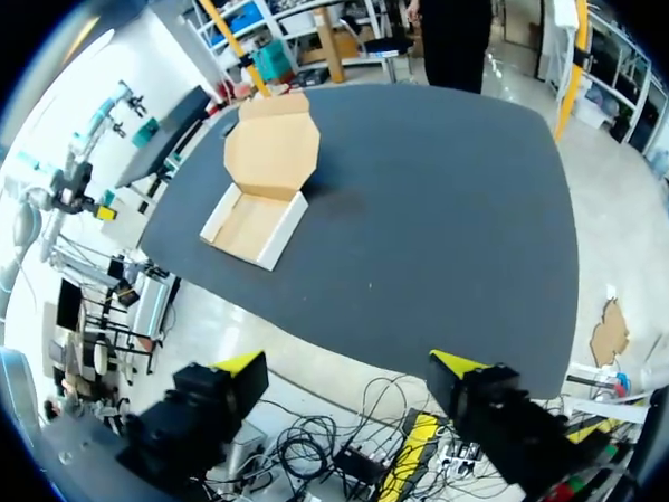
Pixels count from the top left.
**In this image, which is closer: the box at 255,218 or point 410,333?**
point 410,333

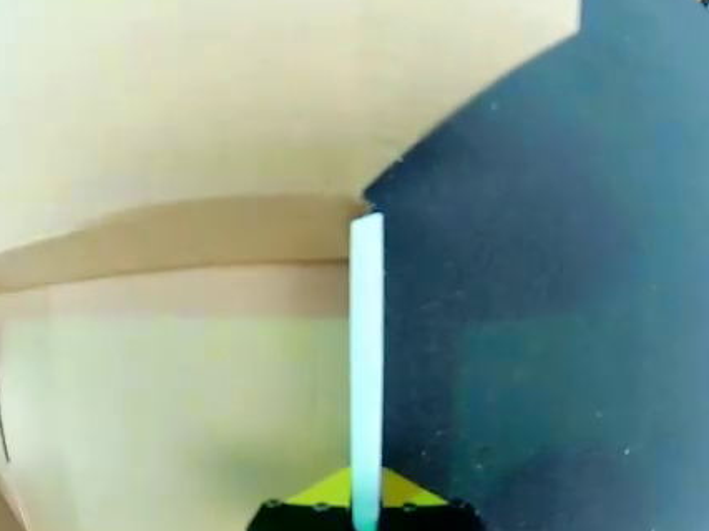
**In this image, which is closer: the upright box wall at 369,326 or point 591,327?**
the upright box wall at 369,326

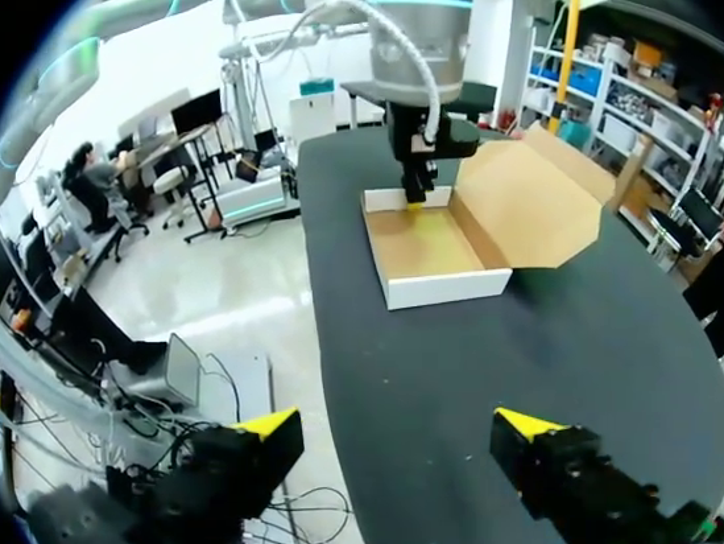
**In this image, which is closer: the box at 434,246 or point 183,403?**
the box at 434,246

